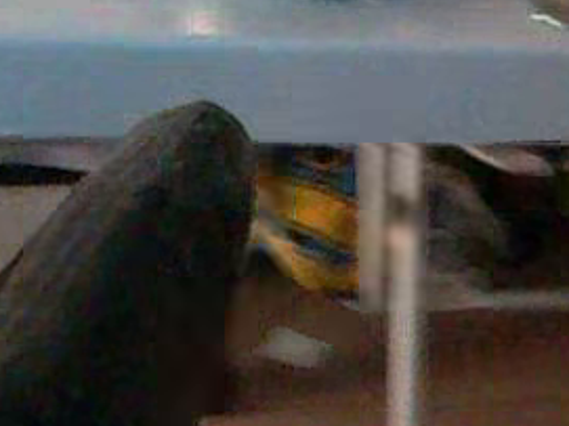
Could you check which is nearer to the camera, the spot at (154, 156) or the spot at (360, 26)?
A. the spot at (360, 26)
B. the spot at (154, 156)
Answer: B. the spot at (154, 156)
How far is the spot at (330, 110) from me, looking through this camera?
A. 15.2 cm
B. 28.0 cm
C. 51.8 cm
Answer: B. 28.0 cm
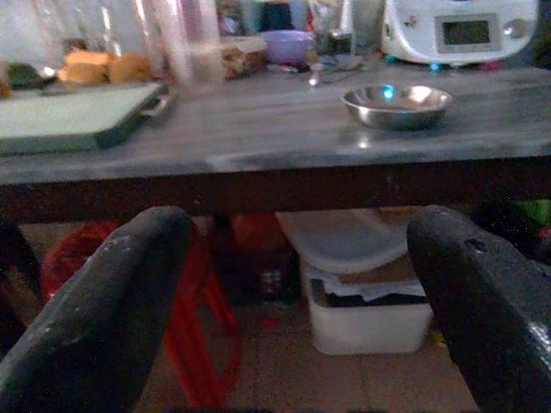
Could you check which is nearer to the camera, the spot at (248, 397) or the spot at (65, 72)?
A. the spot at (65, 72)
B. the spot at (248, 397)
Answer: A. the spot at (65, 72)
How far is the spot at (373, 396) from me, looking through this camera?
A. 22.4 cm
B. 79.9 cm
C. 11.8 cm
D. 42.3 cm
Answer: B. 79.9 cm
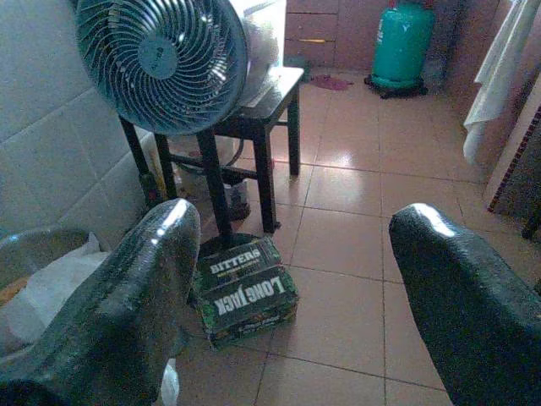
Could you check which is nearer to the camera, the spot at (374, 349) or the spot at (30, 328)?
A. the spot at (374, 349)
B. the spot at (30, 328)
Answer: B. the spot at (30, 328)
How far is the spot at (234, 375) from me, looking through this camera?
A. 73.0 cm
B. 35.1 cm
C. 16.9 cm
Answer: A. 73.0 cm
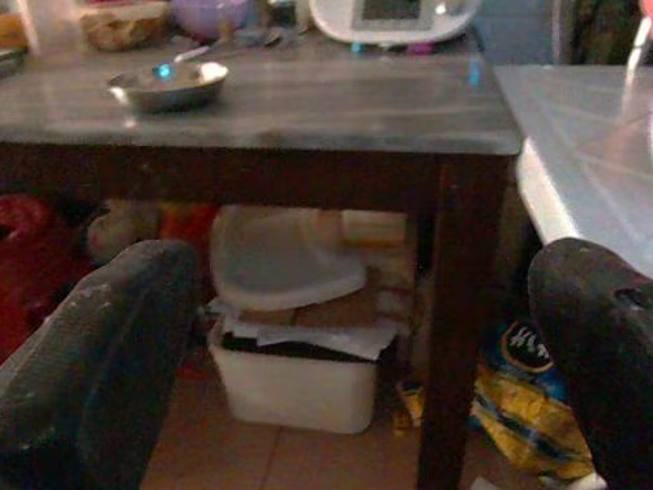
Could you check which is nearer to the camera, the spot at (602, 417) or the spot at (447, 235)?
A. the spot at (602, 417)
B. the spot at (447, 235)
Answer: A. the spot at (602, 417)
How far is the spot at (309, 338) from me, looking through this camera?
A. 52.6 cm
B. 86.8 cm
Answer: B. 86.8 cm
